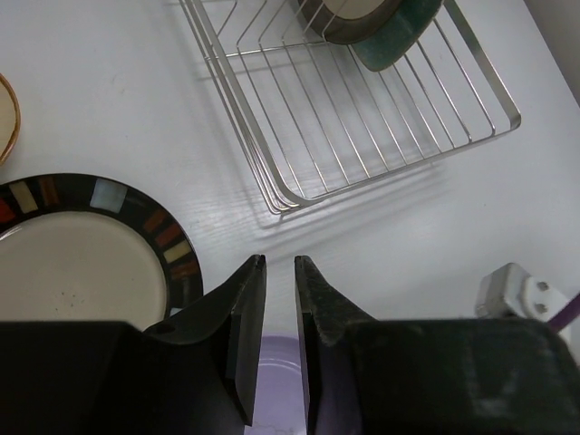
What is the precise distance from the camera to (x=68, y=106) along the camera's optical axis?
1.165 ft

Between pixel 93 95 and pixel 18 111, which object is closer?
pixel 18 111

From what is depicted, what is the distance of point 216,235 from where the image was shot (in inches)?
14.37

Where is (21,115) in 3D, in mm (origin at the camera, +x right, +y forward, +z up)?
(-259, 335, 102)

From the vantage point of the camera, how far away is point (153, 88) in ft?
1.277

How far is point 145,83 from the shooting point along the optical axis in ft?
1.272

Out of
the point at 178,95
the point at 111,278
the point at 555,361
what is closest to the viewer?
the point at 555,361

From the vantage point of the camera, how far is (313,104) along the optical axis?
1.474 ft

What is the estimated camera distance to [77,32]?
0.380 metres

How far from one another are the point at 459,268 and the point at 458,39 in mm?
391

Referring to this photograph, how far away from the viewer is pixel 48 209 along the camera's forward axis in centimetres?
31.1

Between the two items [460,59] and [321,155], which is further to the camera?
[460,59]

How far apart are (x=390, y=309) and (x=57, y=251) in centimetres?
33.9

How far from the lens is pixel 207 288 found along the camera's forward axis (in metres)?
0.347

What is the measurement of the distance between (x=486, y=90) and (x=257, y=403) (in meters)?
0.567

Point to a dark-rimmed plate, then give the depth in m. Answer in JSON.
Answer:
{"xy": [82, 263], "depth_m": 0.314}

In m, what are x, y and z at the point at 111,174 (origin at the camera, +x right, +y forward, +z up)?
(-0.180, 0.349, 0.048)

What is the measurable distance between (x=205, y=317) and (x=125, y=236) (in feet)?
0.921
